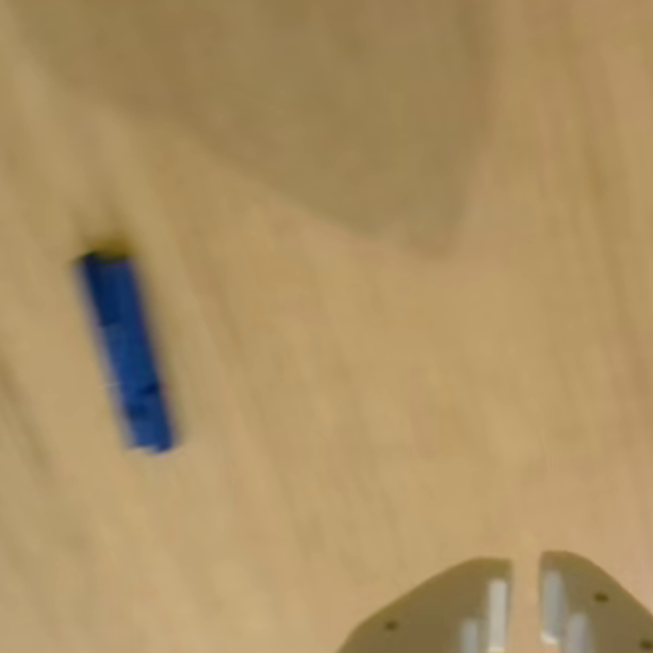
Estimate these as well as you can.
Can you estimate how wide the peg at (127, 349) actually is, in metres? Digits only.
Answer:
0.012
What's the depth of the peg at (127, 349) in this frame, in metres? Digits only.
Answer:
0.198
